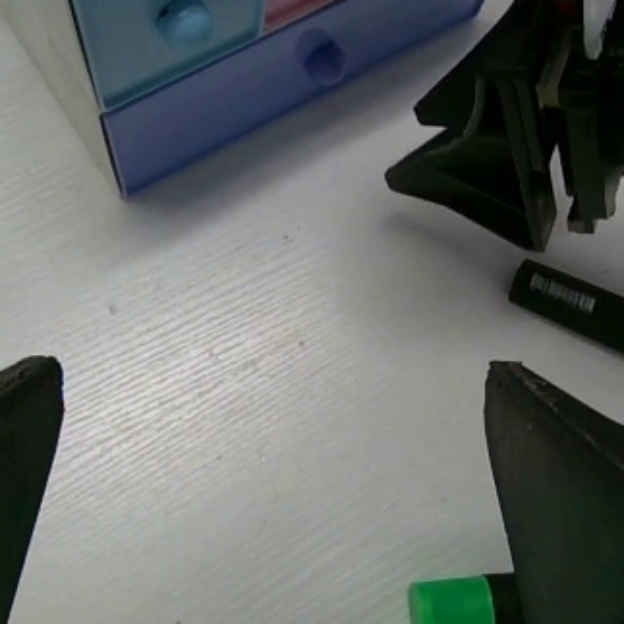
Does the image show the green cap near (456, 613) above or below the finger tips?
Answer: Below
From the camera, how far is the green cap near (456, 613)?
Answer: Approximately 31.2 cm
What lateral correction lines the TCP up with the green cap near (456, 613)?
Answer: Right by 7.2 cm
